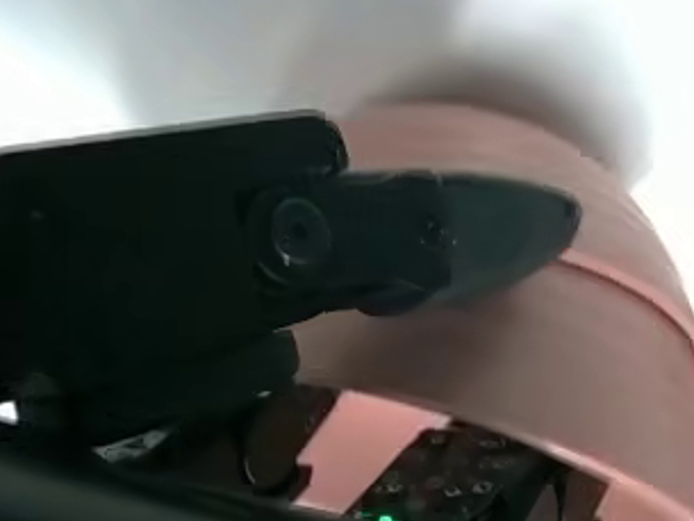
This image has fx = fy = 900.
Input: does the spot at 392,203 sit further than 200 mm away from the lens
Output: no
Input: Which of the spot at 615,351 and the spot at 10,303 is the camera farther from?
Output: the spot at 615,351
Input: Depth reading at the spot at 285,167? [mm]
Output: 94 mm
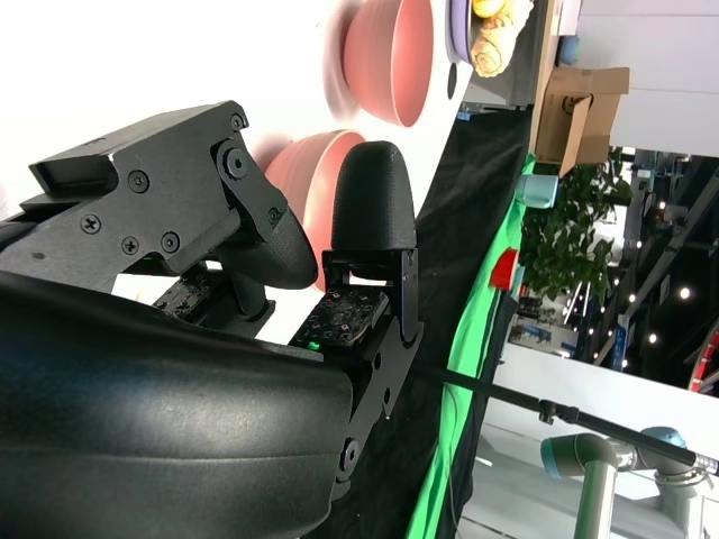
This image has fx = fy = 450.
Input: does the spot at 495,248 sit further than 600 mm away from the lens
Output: yes
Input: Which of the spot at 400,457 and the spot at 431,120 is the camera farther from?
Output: the spot at 400,457
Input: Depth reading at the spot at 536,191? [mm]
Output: 1007 mm
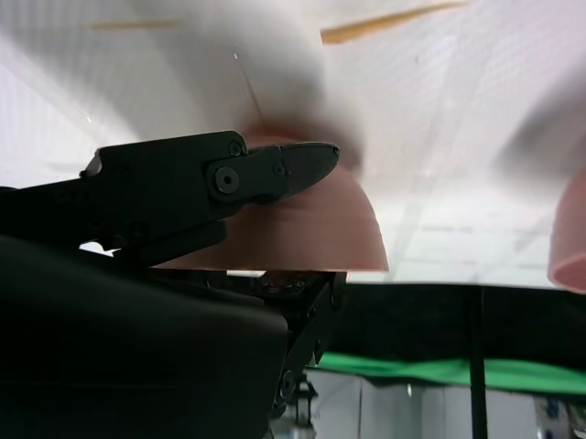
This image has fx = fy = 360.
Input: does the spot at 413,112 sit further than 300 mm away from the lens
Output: no
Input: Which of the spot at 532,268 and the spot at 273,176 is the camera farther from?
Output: the spot at 532,268
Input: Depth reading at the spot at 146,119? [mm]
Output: 186 mm
